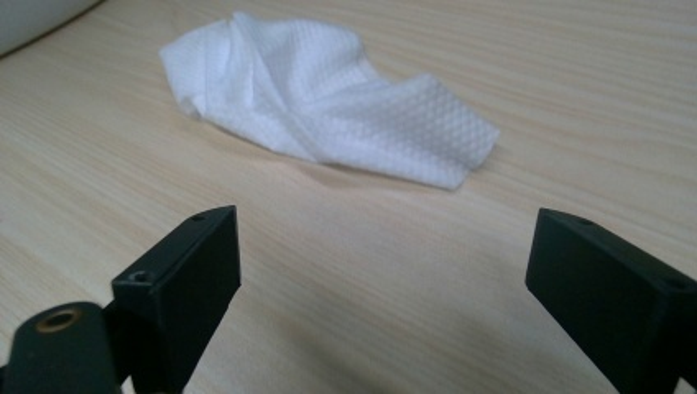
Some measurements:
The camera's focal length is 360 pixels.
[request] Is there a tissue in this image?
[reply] yes
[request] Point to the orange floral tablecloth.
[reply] This photo doesn't show any orange floral tablecloth.
